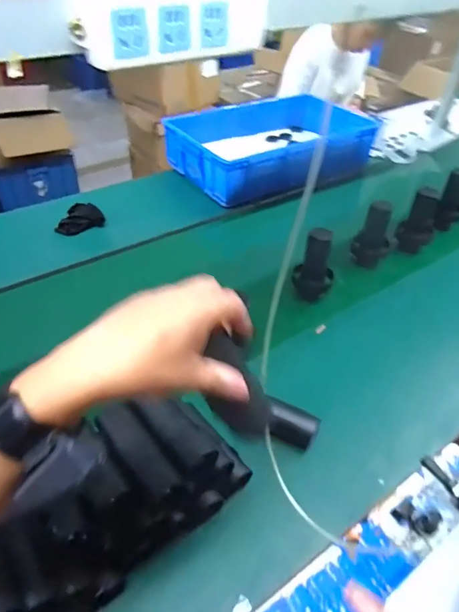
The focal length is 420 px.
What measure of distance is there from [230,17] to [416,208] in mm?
882

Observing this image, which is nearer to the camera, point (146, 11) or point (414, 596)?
point (146, 11)

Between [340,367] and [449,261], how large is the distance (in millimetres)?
491

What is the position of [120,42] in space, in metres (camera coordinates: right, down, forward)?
(-0.089, -0.215, 0.368)

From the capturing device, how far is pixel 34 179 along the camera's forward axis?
7.922 ft

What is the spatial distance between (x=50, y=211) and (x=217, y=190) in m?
0.49

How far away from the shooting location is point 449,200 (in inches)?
48.61

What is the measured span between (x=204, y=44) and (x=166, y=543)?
0.61 meters

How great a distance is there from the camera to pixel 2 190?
8.131ft

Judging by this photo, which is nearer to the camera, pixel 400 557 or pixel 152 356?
pixel 152 356

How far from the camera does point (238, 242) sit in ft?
4.01

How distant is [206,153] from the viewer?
133.0cm

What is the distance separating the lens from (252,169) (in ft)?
4.22

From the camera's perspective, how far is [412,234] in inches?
46.48

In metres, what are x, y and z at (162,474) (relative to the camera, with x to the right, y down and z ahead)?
(-0.086, 0.220, 0.526)

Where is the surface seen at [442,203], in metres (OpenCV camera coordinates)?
(0.611, -0.288, 1.241)

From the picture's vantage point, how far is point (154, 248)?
118.0cm

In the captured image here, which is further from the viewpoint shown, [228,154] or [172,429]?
[228,154]

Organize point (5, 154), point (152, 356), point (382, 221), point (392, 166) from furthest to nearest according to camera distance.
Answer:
point (5, 154) → point (392, 166) → point (382, 221) → point (152, 356)

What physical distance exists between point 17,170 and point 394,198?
197.0 cm

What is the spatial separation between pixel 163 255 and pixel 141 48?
809mm

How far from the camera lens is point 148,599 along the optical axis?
554mm

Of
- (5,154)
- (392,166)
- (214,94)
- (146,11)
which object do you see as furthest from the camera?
(214,94)
